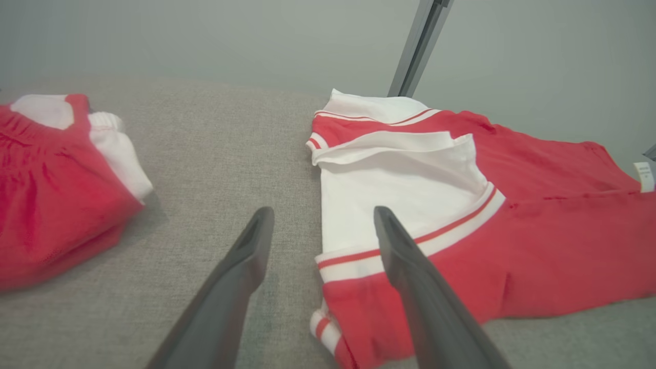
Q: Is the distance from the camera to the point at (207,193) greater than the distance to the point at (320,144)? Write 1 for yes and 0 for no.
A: 0
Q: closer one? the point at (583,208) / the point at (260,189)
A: the point at (260,189)
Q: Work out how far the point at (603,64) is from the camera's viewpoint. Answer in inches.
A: 23.8 inches
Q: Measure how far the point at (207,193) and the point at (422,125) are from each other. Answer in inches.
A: 8.6 inches
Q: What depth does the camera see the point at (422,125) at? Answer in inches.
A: 10.5 inches
